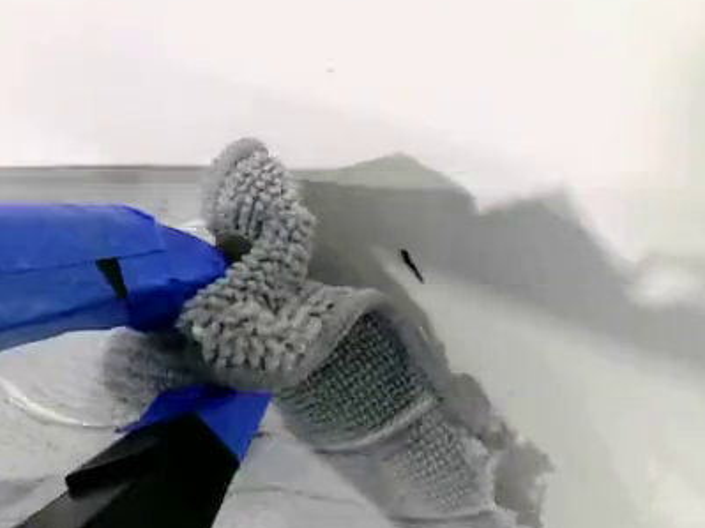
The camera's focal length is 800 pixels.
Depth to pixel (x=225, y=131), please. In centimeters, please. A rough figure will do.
Approximately 18 cm.
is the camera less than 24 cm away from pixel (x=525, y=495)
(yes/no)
Yes.
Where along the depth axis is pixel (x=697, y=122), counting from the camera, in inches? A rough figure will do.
5 in or so.
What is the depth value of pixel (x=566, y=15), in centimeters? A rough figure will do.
14 cm from the camera.
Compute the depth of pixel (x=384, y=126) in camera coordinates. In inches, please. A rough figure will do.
The depth is 6 in.
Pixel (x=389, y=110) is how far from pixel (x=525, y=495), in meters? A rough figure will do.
I get 0.08 m.
